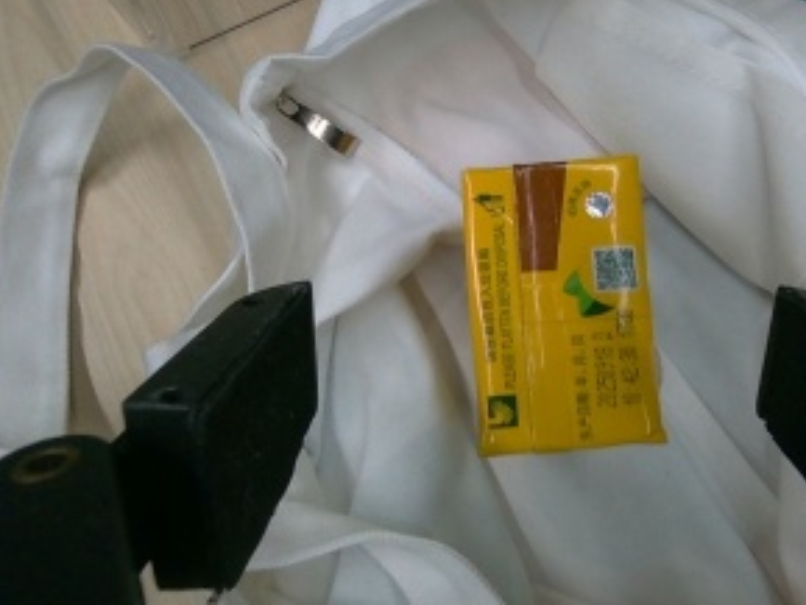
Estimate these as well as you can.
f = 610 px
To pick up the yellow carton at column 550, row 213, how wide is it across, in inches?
Close to 1.5in.
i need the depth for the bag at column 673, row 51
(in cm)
The depth is 21.7cm.
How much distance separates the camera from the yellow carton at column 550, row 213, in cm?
I'd say 13.3cm.
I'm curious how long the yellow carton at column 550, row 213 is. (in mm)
Around 61mm long.
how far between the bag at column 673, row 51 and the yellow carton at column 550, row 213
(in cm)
About 12.1cm apart.
